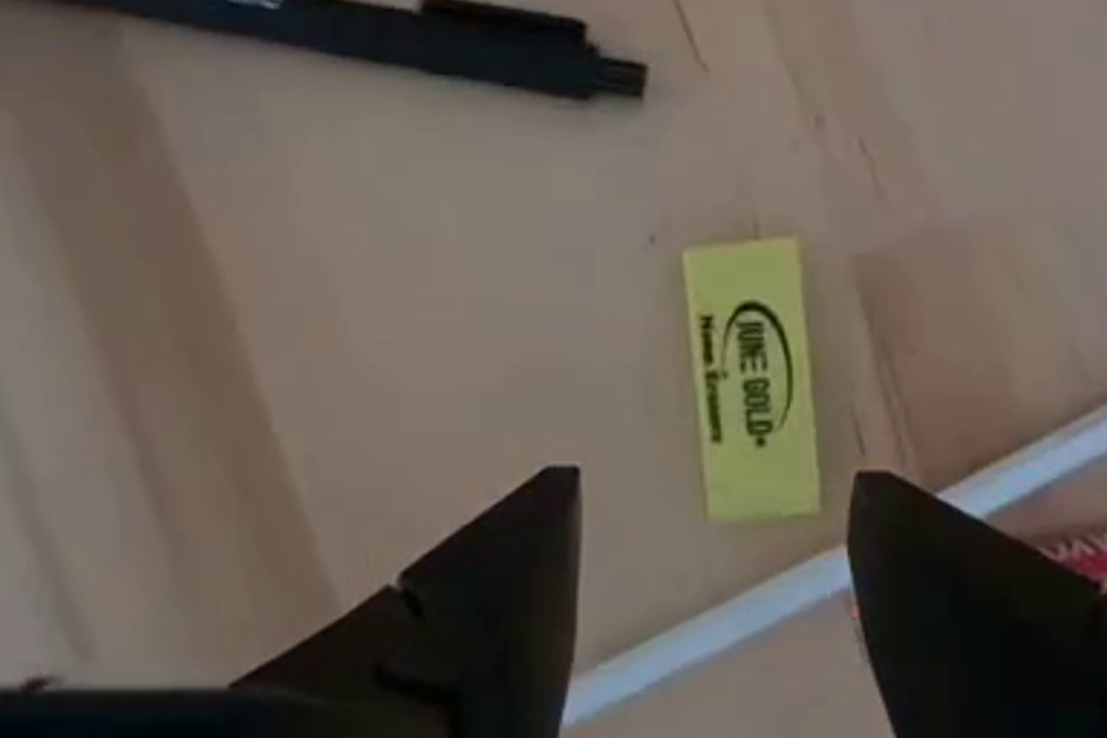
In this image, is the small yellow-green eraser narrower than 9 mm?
No.
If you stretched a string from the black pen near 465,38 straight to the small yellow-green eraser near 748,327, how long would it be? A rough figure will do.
About 70 mm.
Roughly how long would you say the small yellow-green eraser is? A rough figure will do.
About 49 mm.
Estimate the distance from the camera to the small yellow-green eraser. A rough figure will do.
About 163 mm.
